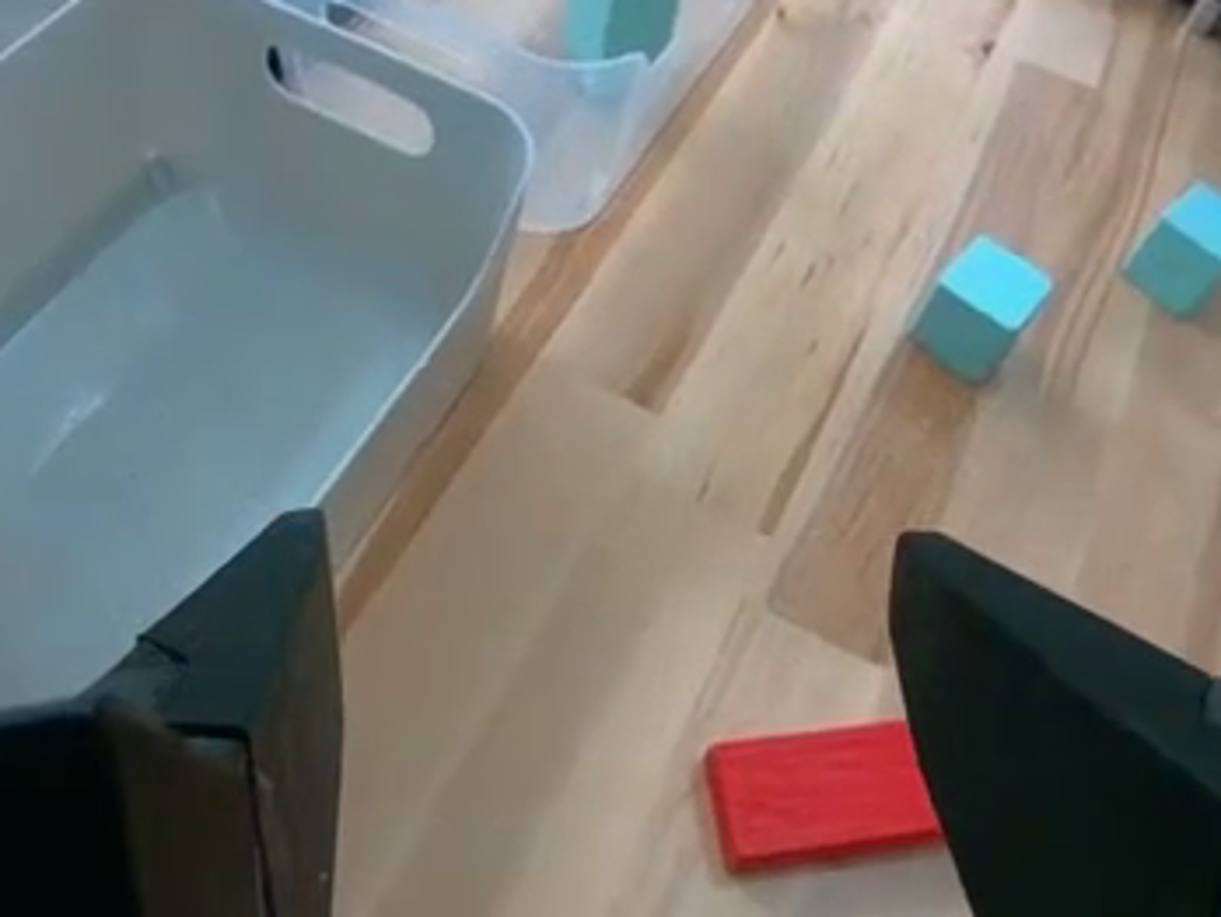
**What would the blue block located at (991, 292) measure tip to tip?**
Around 4.1 centimeters long.

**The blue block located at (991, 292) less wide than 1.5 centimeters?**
nope

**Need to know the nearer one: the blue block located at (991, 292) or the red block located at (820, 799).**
That's the red block.

